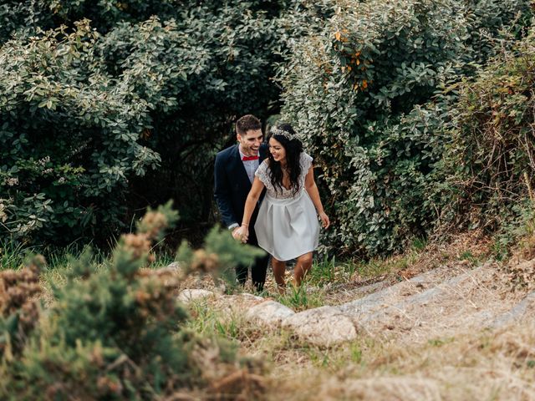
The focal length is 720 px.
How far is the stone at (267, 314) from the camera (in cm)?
484.4
